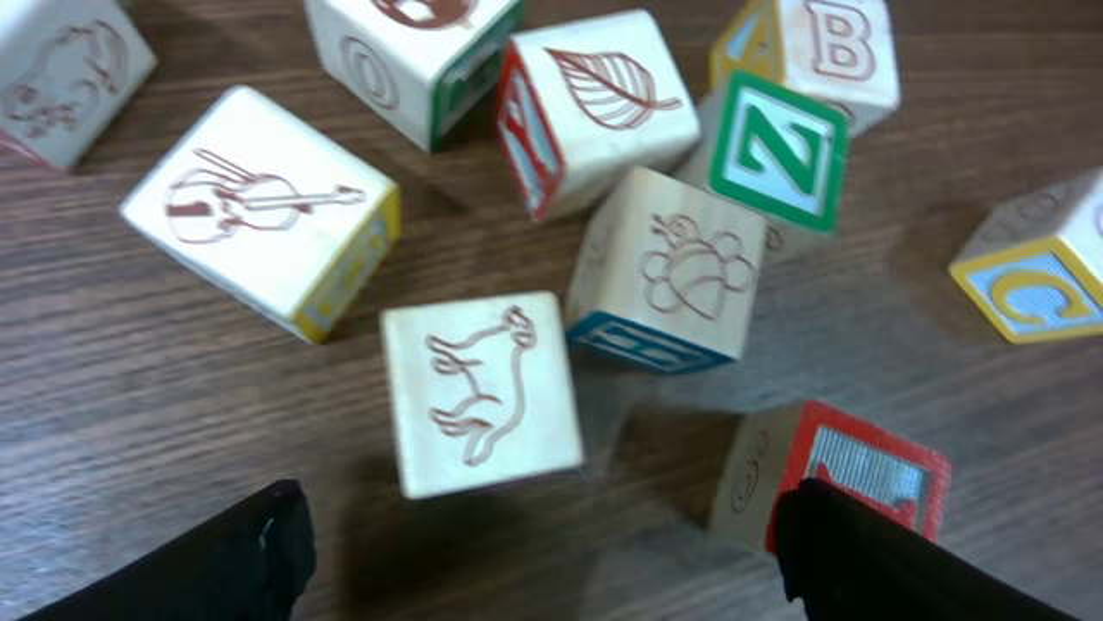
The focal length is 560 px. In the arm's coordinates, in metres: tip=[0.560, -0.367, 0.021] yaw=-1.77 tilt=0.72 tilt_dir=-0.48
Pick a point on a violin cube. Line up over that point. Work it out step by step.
Violin cube: at (259, 204)
Where the gripper would land: (519, 495)
Offset right in the image ≈ -0.051 m
Offset up in the image ≈ 0.050 m
Image right, in the arm's axes = (cos(yaw), sin(yaw)) = (cos(-1.77), sin(-1.77)) = (-0.198, -0.980)
Image up, in the arm's axes = (-sin(yaw), cos(yaw)) = (0.980, -0.198)
Move = offset right · image right + offset up · image up = -0.051 · (-0.198, -0.980) + 0.050 · (0.980, -0.198) = (0.059, 0.040) m
Goal = tip + move = (0.560, -0.367) + (0.059, 0.040) = (0.619, -0.327) m
Distance to move = √(0.059² + 0.040²) = 0.071 m
Lined up before moving (within 0.02 m)? 0.071 ≥ 0.02, so no
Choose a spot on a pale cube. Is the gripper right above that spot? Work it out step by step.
Pale cube: at (476, 351)
Where the gripper would land: (519, 495)
Offset right in the image ≈ -0.014 m
Offset up in the image ≈ 0.027 m
Image right, in the arm's axes = (cos(yaw), sin(yaw)) = (cos(-1.77), sin(-1.77)) = (-0.198, -0.980)
Image up, in the arm's axes = (-sin(yaw), cos(yaw)) = (0.980, -0.198)
Move = offset right · image right + offset up · image up = -0.014 · (-0.198, -0.980) + 0.027 · (0.980, -0.198) = (0.029, 0.008) m
Goal = tip + move = (0.560, -0.367) + (0.029, 0.008) = (0.589, -0.359) m
Distance to move = √(0.029² + 0.008²) = 0.030 m
Lined up (within 0.02 m)? 0.030 ≥ 0.02, so no
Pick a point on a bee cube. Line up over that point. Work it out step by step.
Bee cube: at (660, 295)
Where the gripper would land: (519, 495)
Offset right in the image ≈ 0.020 m
Offset up in the image ≈ 0.038 m
Image right, in the arm's axes = (cos(yaw), sin(yaw)) = (cos(-1.77), sin(-1.77)) = (-0.198, -0.980)
Image up, in the arm's axes = (-sin(yaw), cos(yaw)) = (0.980, -0.198)
Move = offset right · image right + offset up · image up = 0.020 · (-0.198, -0.980) + 0.038 · (0.980, -0.198) = (0.033, -0.027) m
Goal = tip + move = (0.560, -0.367) + (0.033, -0.027) = (0.593, -0.394) m
Distance to move = √(0.033² + (-0.027)²) = 0.043 m
Lined up before moving (within 0.02 m)? 0.043 ≥ 0.02, so no
